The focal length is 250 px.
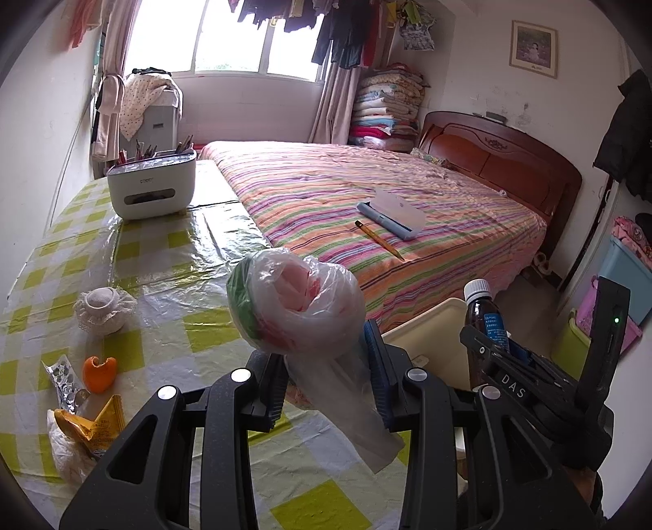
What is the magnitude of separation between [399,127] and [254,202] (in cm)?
229.7

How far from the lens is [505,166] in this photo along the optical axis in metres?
1.601

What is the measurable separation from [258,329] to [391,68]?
3.071m

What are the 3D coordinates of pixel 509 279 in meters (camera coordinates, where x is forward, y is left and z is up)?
(1.052, -0.942, -0.062)

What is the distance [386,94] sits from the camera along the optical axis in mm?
2117

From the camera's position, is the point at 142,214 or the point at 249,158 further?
the point at 249,158

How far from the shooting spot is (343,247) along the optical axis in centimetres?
43.2

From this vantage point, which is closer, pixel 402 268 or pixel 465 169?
pixel 402 268

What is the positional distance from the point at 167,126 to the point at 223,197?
5.341 ft

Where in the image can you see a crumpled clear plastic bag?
[298, 310]

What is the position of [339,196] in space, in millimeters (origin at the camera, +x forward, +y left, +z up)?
(642, -32, 187)

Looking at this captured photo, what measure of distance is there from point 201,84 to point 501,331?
2.804 m

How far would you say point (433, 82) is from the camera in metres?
2.018

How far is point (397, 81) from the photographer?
6.572 ft

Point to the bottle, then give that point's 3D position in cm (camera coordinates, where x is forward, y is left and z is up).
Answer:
(485, 322), at (19.1, -14.3, -5.0)

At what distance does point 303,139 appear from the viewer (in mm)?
2703

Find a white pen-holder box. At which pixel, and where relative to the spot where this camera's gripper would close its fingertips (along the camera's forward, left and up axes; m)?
[153,190], offset (0.249, 0.333, 0.183)

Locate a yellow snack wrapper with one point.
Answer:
(98, 420)

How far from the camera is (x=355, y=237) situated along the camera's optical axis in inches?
18.67

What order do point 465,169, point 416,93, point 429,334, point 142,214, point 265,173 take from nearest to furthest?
1. point 429,334
2. point 142,214
3. point 265,173
4. point 465,169
5. point 416,93

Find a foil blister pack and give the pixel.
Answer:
(65, 375)

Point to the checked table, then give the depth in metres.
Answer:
(171, 261), 0.331 metres

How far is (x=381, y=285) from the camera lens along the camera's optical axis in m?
0.391
